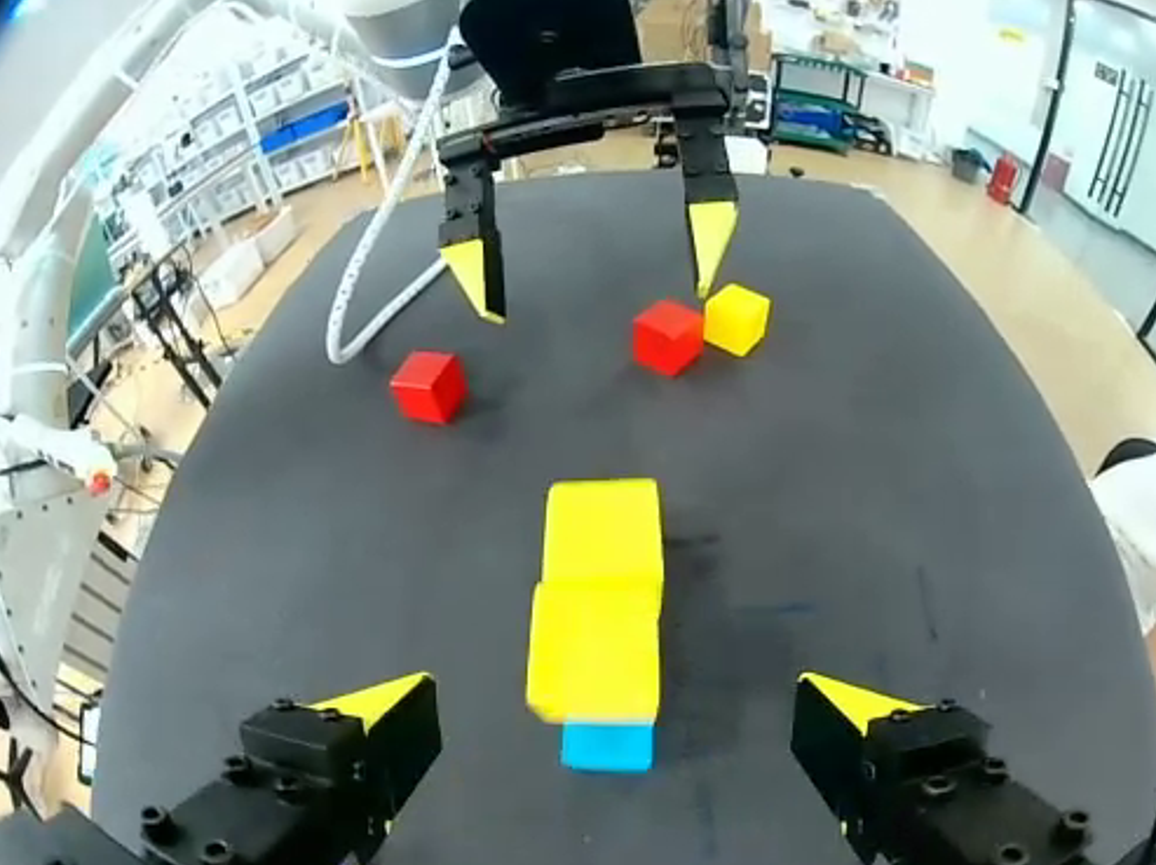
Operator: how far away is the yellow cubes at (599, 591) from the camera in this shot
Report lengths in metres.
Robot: 0.119
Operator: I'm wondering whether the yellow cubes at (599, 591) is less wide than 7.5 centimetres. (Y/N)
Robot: Y
